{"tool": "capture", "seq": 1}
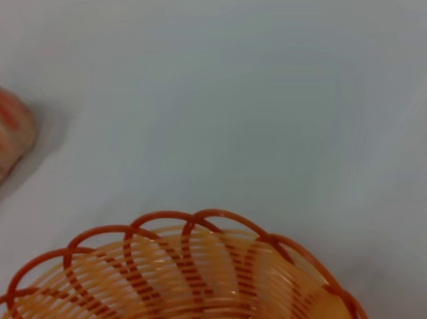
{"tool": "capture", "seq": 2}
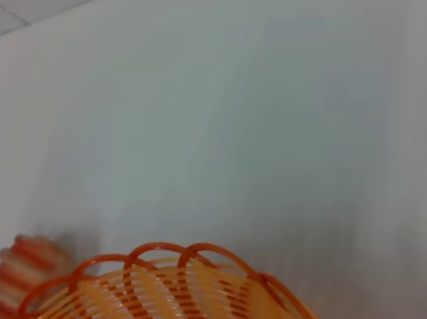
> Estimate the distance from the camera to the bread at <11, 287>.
32.7cm
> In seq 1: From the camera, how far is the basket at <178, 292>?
23.9cm
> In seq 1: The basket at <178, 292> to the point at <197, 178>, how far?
7.1cm
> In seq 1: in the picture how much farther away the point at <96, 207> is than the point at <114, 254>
6.5cm
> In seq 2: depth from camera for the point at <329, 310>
23.5cm
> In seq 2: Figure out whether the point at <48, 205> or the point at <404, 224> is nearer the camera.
the point at <404, 224>
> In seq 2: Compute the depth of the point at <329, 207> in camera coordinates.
25.4cm
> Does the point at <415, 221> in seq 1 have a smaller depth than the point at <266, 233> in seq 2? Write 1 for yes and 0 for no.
1
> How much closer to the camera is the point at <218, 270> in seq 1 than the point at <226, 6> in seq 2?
12.6cm
